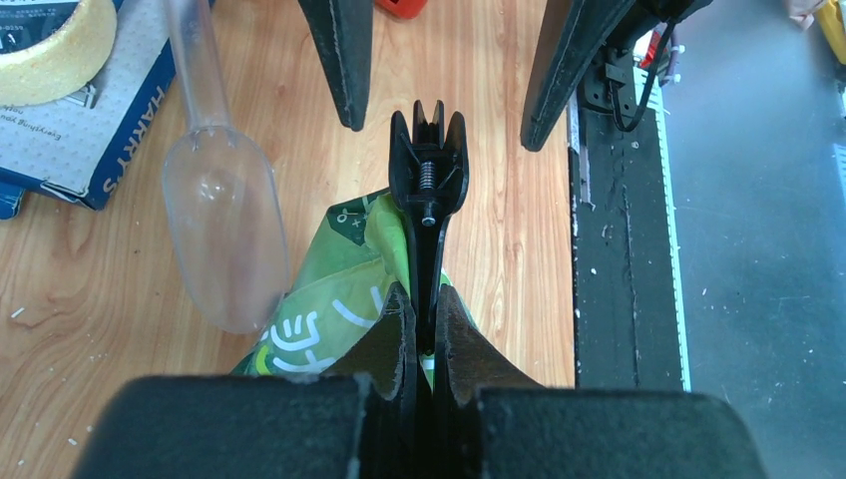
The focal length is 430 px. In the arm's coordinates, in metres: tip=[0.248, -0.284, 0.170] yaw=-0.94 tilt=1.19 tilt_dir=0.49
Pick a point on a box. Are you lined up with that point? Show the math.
Box: at (72, 139)
Where the gripper would land if lowered straight down: (350, 330)
Error right in the image ≈ -0.163 m
Error up in the image ≈ 0.093 m
Image right, in the arm's axes = (cos(yaw), sin(yaw)) = (cos(-0.94), sin(-0.94)) = (0.590, -0.808)
Image up, in the arm's axes = (-sin(yaw), cos(yaw)) = (0.808, 0.590)
Move = error right · image right + error up · image up = -0.163 · (0.590, -0.808) + 0.093 · (0.808, 0.590) = (-0.021, 0.187) m
New position = tip + move = (0.248, -0.284) + (-0.021, 0.187) = (0.227, -0.097) m
Distance to move = √((-0.021)² + 0.187²) = 0.188 m
Lined up (within 0.02 m)? 0.188 ≥ 0.02, so no
